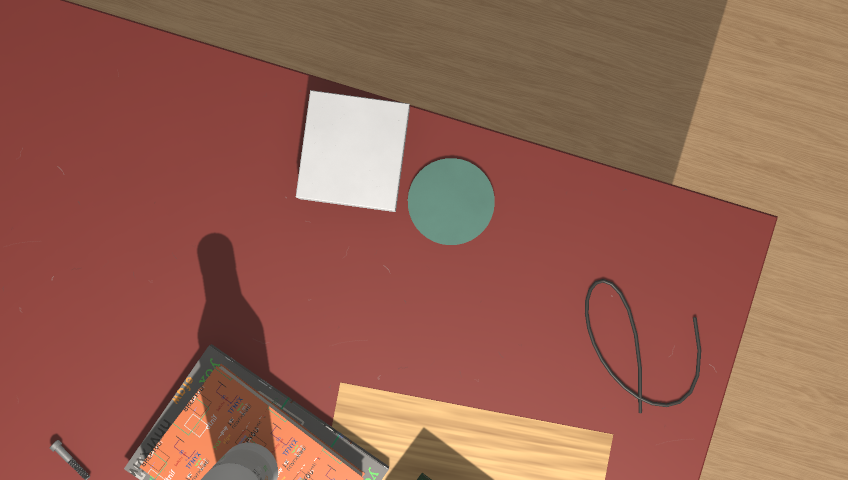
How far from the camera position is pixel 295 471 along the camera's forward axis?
3.816ft

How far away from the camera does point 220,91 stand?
47.65 inches

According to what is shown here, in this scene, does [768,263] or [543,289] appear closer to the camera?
[543,289]

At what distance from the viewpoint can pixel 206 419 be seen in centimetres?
116.3

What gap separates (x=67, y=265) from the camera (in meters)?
1.21

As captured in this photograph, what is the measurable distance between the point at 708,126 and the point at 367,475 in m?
1.19

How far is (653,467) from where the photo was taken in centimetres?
120.8

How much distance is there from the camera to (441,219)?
3.956 feet

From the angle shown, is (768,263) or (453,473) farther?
(768,263)

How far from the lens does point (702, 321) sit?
47.64 inches

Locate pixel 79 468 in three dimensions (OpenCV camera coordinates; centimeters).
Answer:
(-35.9, 23.8, 119.7)

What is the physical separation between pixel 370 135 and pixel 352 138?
1.9cm

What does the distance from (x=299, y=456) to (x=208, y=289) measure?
0.657ft

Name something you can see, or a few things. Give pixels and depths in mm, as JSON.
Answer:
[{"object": "book", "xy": [235, 423], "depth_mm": 1163}]

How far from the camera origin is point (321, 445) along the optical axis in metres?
1.18

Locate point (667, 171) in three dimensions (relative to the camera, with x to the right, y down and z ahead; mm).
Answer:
(449, -126, 2118)

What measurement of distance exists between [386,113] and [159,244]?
27.8 cm
